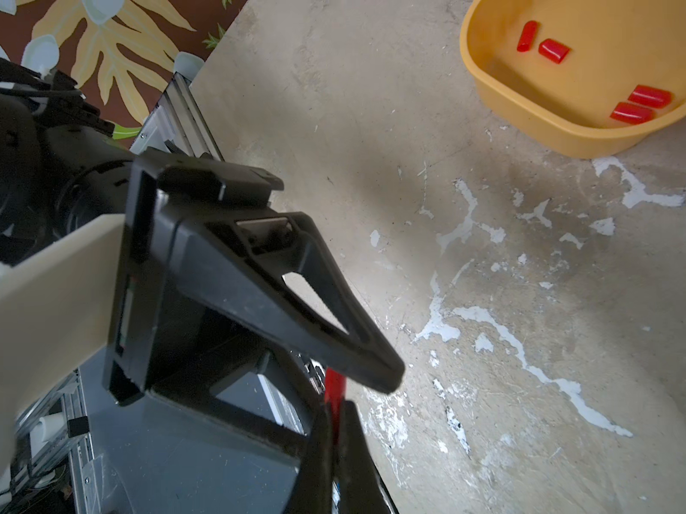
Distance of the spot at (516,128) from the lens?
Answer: roughly 27.4 centimeters
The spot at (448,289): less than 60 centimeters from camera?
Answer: yes
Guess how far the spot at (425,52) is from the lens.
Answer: roughly 32.3 centimeters
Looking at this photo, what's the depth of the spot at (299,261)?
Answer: roughly 13.0 centimeters
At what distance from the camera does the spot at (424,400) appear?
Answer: roughly 28.2 centimeters
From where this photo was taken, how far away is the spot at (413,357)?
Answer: roughly 29.1 centimeters
